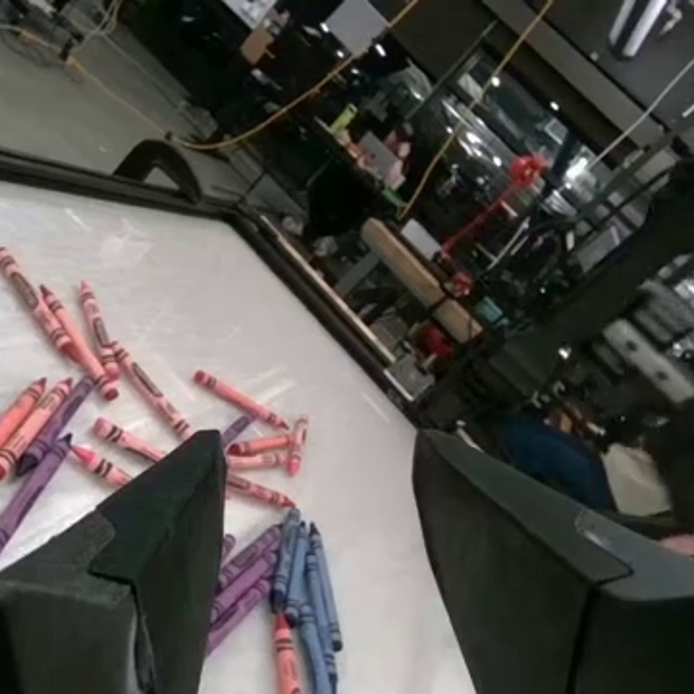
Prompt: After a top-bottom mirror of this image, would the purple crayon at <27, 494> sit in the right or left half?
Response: left

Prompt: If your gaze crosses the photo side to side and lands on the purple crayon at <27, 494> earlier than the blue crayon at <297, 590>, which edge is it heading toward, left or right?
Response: right

